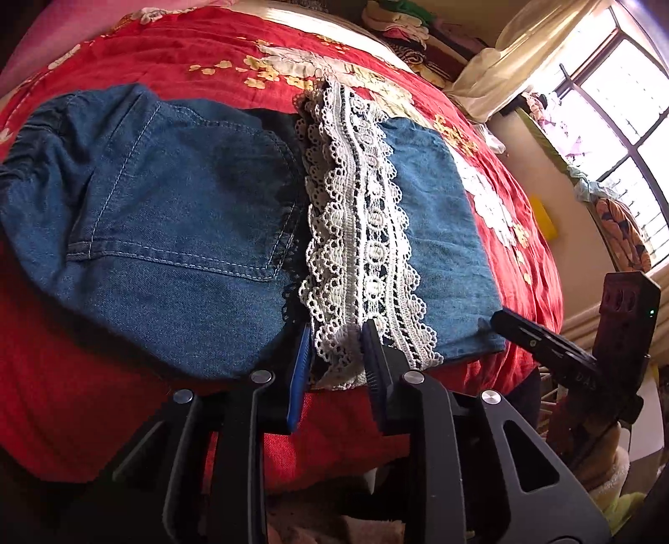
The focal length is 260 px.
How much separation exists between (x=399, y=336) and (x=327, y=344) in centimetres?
4.1

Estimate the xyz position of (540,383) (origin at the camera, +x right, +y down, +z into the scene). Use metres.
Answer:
(0.288, 0.162, 0.243)

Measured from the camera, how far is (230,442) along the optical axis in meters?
0.048

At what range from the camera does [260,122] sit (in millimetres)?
145

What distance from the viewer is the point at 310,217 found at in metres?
0.129

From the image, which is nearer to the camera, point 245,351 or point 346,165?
point 245,351

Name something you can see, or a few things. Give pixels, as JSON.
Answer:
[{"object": "white lace band", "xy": [359, 234]}, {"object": "window", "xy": [627, 104]}, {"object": "red flowered bedspread", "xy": [188, 58]}]

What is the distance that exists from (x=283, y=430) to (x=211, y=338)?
45 mm

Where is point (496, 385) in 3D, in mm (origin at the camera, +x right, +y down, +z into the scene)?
(163, 119, 201)

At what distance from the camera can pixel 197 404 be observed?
6.2 cm

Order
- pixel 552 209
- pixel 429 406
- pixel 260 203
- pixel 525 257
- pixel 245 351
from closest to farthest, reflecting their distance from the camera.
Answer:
pixel 429 406 → pixel 245 351 → pixel 260 203 → pixel 525 257 → pixel 552 209

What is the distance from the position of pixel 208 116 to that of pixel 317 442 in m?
0.197

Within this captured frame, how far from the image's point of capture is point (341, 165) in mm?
139

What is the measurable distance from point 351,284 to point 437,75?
1.897m

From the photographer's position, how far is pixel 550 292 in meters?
0.306

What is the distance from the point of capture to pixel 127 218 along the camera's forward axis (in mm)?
77

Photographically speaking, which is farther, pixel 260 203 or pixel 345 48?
pixel 345 48

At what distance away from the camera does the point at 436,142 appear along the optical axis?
0.228 meters
